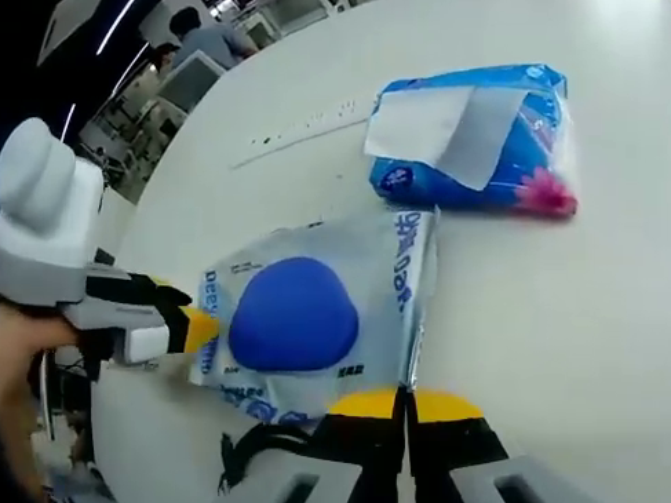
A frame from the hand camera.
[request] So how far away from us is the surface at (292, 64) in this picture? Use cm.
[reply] 48.5 cm
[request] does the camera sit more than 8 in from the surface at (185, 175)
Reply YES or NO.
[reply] YES
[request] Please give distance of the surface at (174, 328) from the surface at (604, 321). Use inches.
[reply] 10.4 in
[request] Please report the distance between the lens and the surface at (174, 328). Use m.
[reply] 0.174 m
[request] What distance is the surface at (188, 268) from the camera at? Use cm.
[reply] 31.5 cm
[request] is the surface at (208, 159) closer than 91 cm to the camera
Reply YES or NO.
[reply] YES
